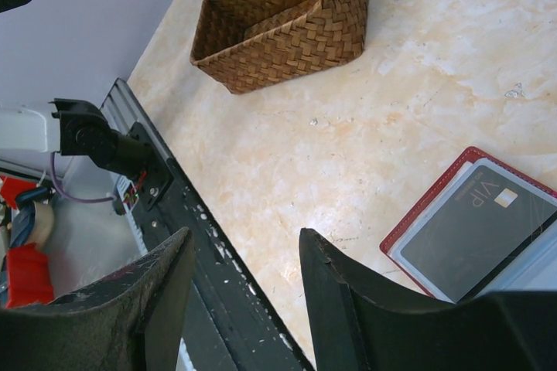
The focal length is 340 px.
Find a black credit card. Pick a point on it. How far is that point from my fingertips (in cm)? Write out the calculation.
Where the fingertips would meet: at (248, 234), depth ≈ 14.9 cm
Black credit card: at (492, 218), depth ≈ 22.0 cm
Forward = object depth - fingertip depth = 22.0 - 14.9 = 7.1 cm
Right of the fingertips ≈ 16.0 cm
Down from the fingertips ≈ 0.0 cm
Total distance = sqrt(forward^2 + right^2 + down^2) = sqrt(7.1^2 + 16.0^2 + 0.0^2) = 17.5 cm
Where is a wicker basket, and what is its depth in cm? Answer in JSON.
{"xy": [267, 42], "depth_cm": 33.1}
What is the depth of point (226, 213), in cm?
40.9
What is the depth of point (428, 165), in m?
0.266
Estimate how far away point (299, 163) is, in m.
0.354
